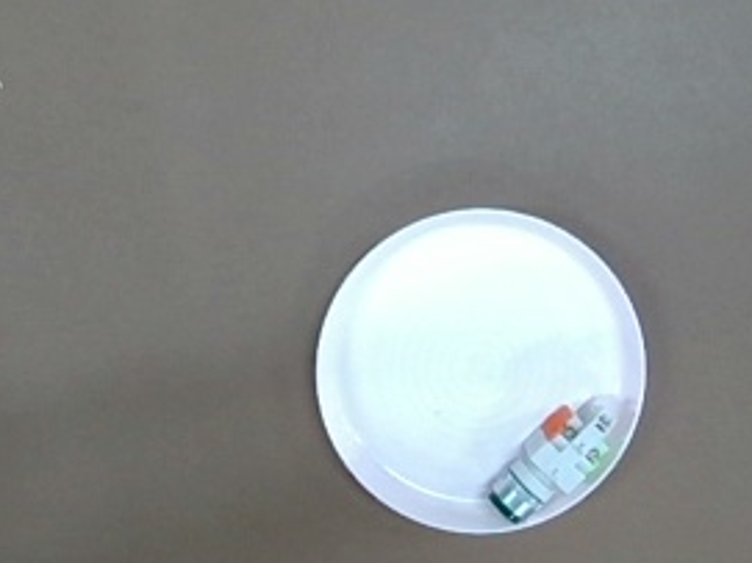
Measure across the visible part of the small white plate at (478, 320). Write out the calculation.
True size ≈ 18.5 cm
Edge pixels: (408, 516), (553, 226)
Size in pixels = √((553 − 408)² + (516 − 226)²) = 324 px
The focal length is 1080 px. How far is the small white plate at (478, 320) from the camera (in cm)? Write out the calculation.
Distance from the camera = focal length × true size ÷ size in pixels = 1080 × 18.5 ÷ 324 = 61.7 cm
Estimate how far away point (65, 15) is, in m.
0.597
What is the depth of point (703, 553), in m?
0.627
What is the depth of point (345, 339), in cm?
61.2
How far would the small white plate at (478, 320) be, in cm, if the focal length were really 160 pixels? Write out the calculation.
Distance from the camera = focal length × true size ÷ size in pixels = 160 × 18.5 ÷ 324 = 9.1 cm
